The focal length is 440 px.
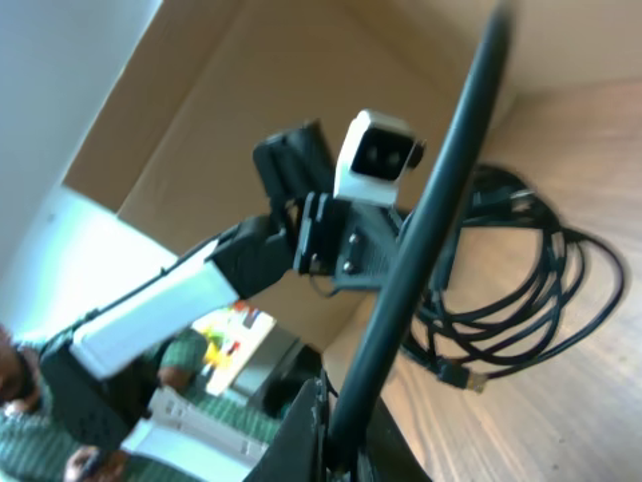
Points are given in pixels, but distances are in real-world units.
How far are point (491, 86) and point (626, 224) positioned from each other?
565 millimetres

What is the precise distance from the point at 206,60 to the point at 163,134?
0.186 metres

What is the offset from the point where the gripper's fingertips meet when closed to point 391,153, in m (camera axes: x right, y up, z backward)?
(0.048, 0.099, -0.222)

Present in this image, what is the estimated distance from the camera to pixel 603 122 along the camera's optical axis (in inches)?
26.08

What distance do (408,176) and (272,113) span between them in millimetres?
344

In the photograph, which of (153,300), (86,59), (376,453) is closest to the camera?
(376,453)

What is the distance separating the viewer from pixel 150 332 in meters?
0.434

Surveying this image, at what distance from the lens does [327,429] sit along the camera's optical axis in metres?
0.073

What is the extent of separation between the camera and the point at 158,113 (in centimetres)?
96.1

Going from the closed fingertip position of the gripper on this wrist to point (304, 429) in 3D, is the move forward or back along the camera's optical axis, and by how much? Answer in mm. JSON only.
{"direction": "back", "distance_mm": 26}

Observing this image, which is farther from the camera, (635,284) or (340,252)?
(635,284)

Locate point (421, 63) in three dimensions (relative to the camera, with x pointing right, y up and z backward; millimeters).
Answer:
(224, 393, -948)

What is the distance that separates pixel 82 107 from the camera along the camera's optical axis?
2185 millimetres

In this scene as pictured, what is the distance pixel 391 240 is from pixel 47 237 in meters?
2.588

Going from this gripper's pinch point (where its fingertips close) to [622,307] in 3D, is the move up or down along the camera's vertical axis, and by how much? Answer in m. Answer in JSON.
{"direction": "down", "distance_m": 0.038}

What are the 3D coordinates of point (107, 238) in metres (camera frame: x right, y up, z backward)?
(-1.149, 0.011, -2.388)

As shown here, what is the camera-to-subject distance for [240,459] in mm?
503

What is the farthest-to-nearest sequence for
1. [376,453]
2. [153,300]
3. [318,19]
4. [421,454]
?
1. [318,19]
2. [421,454]
3. [153,300]
4. [376,453]

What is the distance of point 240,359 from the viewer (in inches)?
90.97

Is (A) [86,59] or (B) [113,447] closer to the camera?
(B) [113,447]

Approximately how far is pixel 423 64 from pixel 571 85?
0.306m

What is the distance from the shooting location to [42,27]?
2.061 meters

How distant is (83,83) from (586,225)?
231.1 centimetres

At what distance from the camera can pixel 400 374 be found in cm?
75.8

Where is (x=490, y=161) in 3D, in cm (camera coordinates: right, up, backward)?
(36.8, 17.3, -92.4)

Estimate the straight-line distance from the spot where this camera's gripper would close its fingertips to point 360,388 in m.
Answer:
0.026

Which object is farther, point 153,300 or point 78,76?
point 78,76
